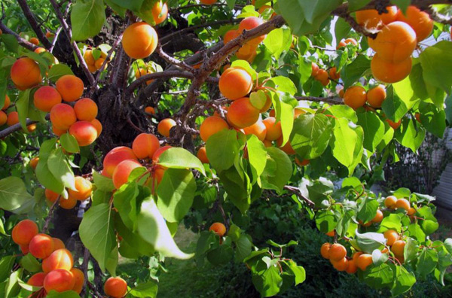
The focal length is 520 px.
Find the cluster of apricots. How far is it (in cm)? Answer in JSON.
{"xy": [395, 40], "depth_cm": 53.8}
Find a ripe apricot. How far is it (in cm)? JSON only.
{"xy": [394, 42], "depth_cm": 54.0}
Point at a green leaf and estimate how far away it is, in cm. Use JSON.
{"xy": [99, 232], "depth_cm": 60.2}
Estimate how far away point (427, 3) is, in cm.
51.3
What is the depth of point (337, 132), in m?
0.790
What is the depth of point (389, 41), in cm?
54.0
